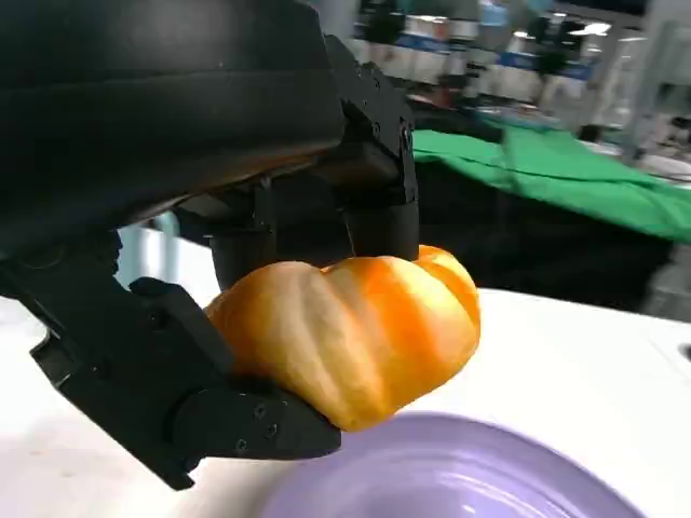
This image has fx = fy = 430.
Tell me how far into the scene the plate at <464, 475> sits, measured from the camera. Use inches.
roughly 9.1 inches

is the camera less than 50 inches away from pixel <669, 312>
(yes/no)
yes

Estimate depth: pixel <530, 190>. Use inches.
roughly 25.5 inches

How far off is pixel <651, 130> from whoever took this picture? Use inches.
roughly 46.5 inches

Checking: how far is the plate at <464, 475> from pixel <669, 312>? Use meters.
roughly 0.657 meters

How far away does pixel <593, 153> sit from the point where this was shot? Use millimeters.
roughly 993 millimeters

